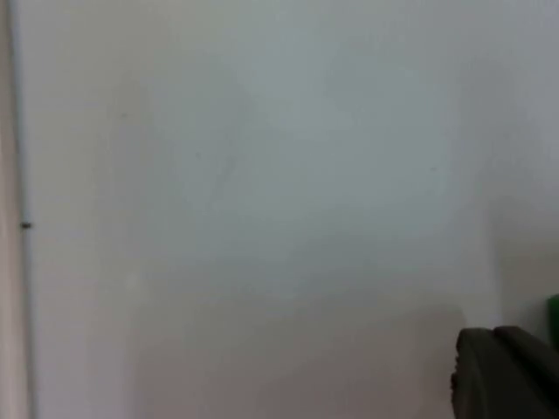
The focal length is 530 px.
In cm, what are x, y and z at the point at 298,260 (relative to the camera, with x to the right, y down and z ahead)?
(0.4, 1.0, 12.7)

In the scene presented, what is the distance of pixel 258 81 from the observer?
0.130m

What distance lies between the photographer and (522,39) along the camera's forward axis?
0.151 meters

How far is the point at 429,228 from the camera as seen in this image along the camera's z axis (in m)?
0.137

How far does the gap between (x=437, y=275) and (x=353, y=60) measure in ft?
0.192

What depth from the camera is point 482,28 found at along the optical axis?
14.8cm

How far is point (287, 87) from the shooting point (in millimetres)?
132

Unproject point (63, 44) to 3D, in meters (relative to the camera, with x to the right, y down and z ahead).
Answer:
(-0.049, -0.039, 0.120)

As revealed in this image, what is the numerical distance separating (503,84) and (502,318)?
0.207 ft

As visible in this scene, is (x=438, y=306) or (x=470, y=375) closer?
(x=470, y=375)

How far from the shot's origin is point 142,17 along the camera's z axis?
0.124 metres

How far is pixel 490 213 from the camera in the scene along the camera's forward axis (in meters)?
0.142

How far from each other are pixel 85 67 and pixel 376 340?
9.2cm

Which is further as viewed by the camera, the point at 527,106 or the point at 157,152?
the point at 527,106

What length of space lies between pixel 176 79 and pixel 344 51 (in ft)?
0.142

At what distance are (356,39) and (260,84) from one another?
2.9cm

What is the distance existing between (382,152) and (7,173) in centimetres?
8.7

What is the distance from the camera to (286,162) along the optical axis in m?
0.129

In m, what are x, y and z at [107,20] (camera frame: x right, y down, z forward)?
(-0.040, -0.045, 0.122)

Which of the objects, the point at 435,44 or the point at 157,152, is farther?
the point at 435,44

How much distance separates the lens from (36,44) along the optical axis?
0.118 m
